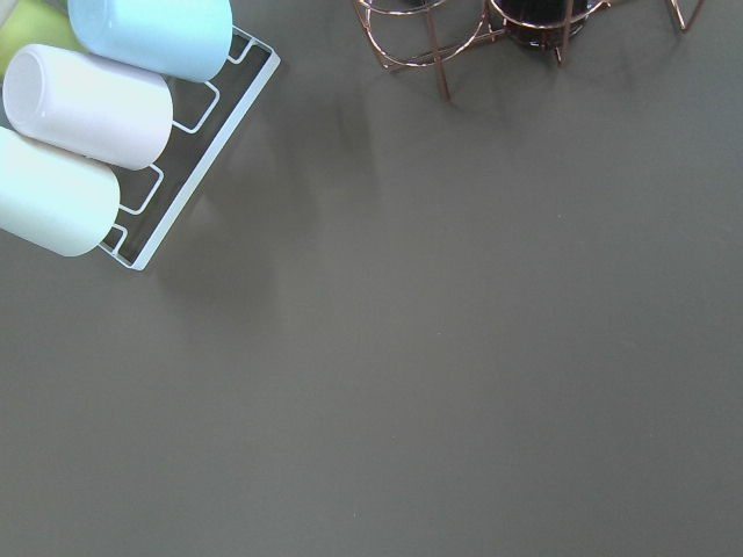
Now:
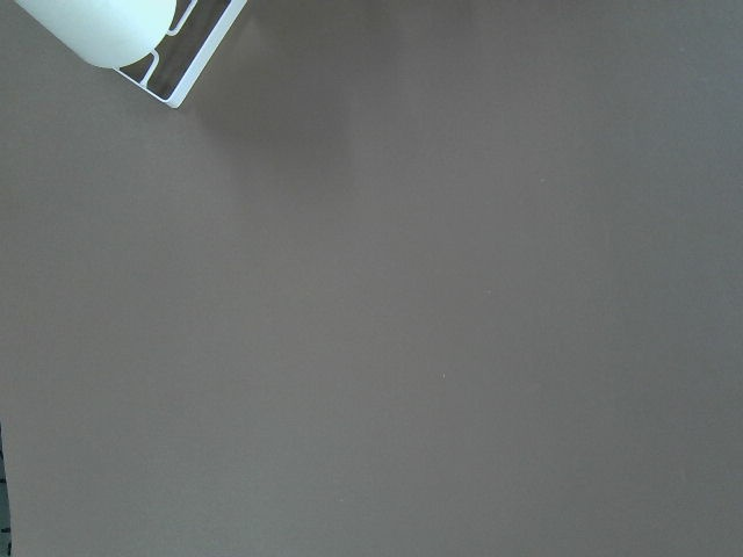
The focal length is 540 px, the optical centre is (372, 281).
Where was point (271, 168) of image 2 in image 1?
[212, 323]
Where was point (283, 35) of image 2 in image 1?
[226, 210]
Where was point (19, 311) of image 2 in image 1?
[9, 442]
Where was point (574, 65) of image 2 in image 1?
[464, 232]
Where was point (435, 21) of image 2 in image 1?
[347, 196]
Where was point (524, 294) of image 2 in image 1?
[423, 441]
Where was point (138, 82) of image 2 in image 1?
[110, 251]
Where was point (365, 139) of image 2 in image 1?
[288, 298]
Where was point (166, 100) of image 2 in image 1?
[131, 266]
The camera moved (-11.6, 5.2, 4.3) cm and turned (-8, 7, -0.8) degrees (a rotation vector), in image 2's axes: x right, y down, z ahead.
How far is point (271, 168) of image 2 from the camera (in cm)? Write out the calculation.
Match in image 1: (212, 323)
Lens distortion: small
Corrected for the turn = (212, 323) rotated by (8, -7, 0.8) degrees = (137, 245)
Disparity in x = 137 - 271 = -134 px
Pixels from centre = 137 - 372 = -235 px
Depth = (focal length * move right - pixels from centre * move ahead) / disparity = (540 * (-11.6) - (-235) * 4.3) / (-134) = (-6264 - (-1010.5)) / (-134) = -5253.5 / (-134) = 39.2 cm
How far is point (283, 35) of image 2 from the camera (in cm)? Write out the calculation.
Match in image 1: (226, 210)
Lens distortion: small
Corrected for the turn = (226, 210) rotated by (8, -7, 0.8) degrees = (148, 124)
Disparity in x = 148 - 283 = -135 px
Pixels from centre = 148 - 372 = -224 px
Depth = (focal length * move right - pixels from centre * move ahead) / disparity = (540 * (-11.6) - (-224) * 4.3) / (-135) = (-6264 - (-963.2)) / (-135) = -5300.8 / (-135) = 39.3 cm
